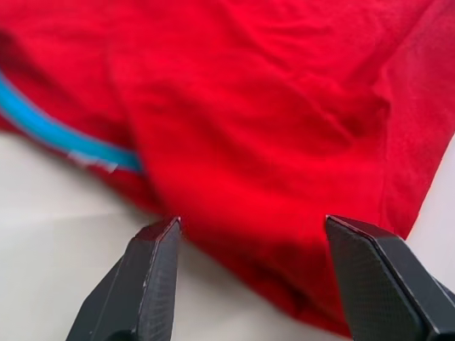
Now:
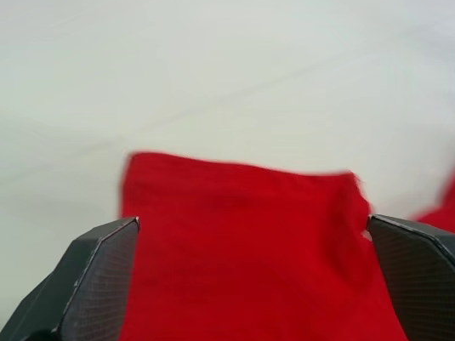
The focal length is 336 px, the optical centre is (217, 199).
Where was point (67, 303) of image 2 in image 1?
on the gripper
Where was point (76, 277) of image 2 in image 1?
on the gripper
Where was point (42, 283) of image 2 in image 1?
on the gripper
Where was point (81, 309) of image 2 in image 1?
on the gripper
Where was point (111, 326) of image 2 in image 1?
on the gripper
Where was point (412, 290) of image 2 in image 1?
on the gripper
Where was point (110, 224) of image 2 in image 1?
on the gripper
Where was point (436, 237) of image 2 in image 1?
on the gripper
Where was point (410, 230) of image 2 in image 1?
on the gripper
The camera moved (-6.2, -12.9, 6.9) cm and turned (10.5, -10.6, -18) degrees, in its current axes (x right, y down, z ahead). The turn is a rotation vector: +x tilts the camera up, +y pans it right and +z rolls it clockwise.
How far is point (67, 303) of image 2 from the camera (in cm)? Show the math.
Match in image 1: it moves with the camera, so can't triangulate
Depth by eye ≈ 5.8 cm
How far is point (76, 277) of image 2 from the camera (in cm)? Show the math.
Match in image 1: it moves with the camera, so can't triangulate
Depth by eye ≈ 6.2 cm
